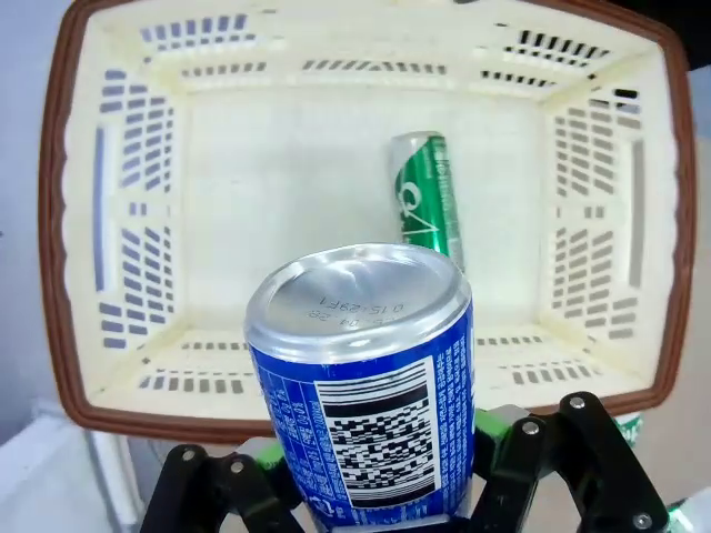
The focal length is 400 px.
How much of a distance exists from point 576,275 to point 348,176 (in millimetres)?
234

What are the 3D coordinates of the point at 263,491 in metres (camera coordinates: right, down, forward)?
(-0.023, 0.058, 0.095)

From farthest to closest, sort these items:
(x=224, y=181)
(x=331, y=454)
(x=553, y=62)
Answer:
(x=224, y=181) > (x=553, y=62) > (x=331, y=454)

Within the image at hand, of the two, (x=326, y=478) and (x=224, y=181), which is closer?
(x=326, y=478)

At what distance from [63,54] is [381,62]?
242 mm

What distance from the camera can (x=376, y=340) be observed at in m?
0.08

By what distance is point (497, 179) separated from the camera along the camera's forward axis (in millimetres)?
379

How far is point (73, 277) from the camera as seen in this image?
216 millimetres

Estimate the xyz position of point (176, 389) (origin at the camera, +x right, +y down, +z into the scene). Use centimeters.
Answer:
(-12.3, 8.1, 26.0)

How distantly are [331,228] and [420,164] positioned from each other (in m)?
0.10

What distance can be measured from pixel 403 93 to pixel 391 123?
0.109ft

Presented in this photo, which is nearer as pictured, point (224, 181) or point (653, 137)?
point (653, 137)

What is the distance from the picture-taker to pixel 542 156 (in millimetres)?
369

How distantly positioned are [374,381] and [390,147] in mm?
324

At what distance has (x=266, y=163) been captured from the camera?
365mm

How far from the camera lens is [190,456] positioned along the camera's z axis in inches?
4.16

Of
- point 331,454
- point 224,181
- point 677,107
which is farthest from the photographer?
point 224,181

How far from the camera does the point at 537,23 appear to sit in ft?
0.67

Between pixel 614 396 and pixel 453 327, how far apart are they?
9.53 inches

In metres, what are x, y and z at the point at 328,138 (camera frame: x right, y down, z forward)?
(-0.020, -0.130, 0.368)

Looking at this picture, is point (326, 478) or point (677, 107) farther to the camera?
point (677, 107)

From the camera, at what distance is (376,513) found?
94 millimetres

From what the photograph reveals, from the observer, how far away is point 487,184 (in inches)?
15.00
